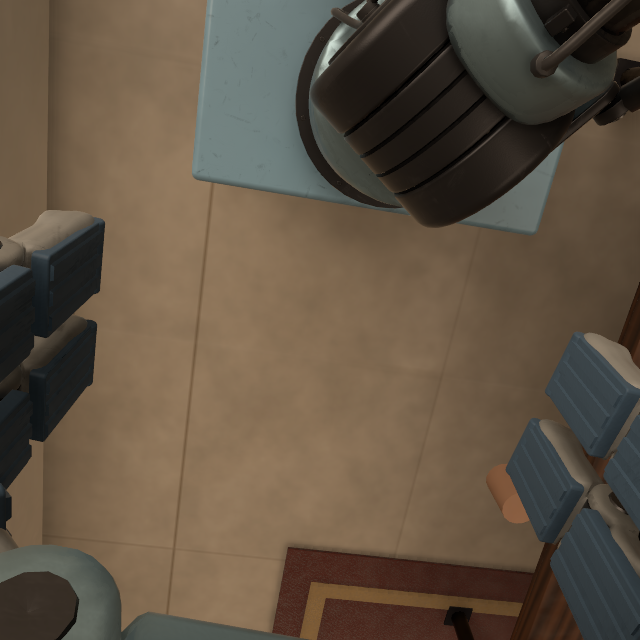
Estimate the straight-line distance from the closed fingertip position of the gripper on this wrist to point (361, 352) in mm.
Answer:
1190

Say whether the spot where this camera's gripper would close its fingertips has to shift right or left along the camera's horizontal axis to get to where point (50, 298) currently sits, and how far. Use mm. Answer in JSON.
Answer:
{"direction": "left", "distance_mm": 56}

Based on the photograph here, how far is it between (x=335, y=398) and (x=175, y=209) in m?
0.582

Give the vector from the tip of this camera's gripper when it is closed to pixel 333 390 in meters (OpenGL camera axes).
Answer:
(0.032, -0.163, -1.214)

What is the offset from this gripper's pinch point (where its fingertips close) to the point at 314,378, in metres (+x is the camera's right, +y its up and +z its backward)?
(-0.015, -0.133, -1.201)

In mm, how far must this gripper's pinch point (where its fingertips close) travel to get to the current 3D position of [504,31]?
230

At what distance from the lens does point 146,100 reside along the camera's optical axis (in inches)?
44.55

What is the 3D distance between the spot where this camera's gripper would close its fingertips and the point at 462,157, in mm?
241

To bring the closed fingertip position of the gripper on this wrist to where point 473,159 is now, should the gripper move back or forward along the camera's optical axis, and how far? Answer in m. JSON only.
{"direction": "forward", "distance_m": 0.193}

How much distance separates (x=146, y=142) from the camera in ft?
3.798

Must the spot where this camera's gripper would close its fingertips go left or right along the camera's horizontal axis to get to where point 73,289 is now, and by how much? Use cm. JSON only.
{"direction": "left", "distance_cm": 5.7}

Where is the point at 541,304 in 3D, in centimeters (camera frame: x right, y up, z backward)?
(52.4, 3.7, -131.3)

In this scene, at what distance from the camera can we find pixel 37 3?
971 mm

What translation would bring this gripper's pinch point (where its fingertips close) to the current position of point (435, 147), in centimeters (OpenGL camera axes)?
(7.0, 11.6, -19.4)

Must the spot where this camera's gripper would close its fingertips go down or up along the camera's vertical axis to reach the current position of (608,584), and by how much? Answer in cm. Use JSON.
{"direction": "down", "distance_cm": 4.3}

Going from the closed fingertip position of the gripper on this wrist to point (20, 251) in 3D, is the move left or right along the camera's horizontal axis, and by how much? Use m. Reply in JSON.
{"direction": "left", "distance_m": 0.059}

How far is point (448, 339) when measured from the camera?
1332 mm

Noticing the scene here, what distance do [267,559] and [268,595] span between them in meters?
0.125

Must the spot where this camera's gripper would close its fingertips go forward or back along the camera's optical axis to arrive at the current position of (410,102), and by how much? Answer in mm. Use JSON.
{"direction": "forward", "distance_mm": 182}

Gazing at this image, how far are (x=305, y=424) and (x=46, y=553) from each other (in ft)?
4.459
